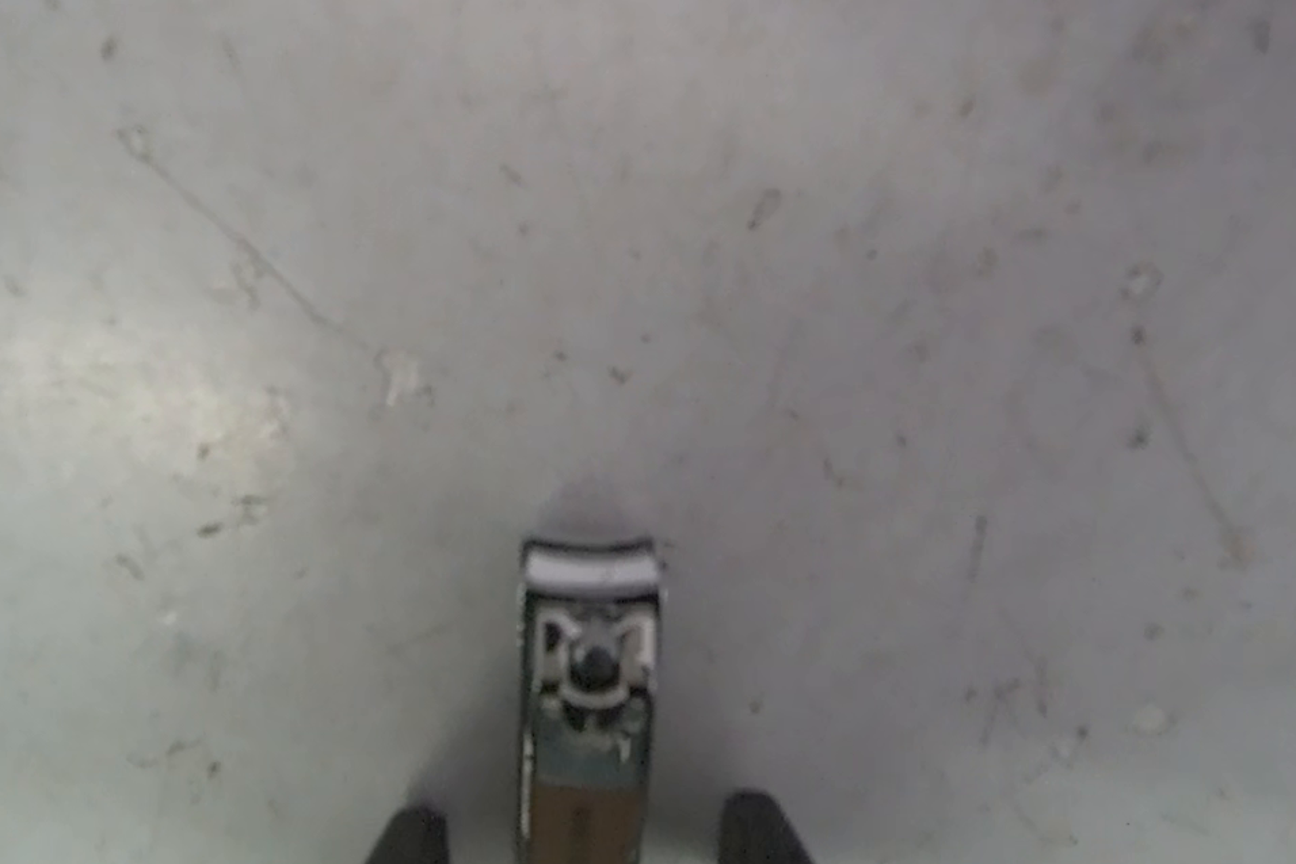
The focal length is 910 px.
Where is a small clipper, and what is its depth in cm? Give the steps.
Location: (587, 590)
Opposite edges: (520, 770), (649, 771)
Apparent span = √((649 − 520)² + (771 − 770)²) = 129 px
Real span ≈ 1.2 cm
Depth = focal length × real span ÷ apparent span = 910 × 1.2 ÷ 129 = 8.5 cm
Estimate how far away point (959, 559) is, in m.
0.090
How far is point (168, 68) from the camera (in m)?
0.072
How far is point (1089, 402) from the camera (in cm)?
8.5
